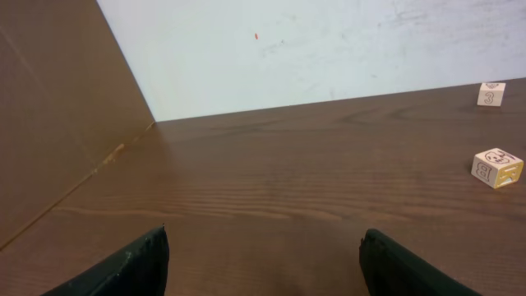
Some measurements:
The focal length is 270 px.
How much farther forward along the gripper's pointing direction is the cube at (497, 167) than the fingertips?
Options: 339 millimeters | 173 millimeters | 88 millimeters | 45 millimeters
173 millimeters
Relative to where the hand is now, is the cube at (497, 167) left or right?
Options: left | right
right
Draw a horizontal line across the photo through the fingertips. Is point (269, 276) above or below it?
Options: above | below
below
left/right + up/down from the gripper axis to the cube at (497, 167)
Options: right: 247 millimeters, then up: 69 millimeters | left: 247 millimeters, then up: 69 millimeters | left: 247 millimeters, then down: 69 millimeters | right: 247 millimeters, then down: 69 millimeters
right: 247 millimeters, then down: 69 millimeters
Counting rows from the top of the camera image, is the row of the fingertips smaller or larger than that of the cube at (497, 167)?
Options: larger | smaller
larger
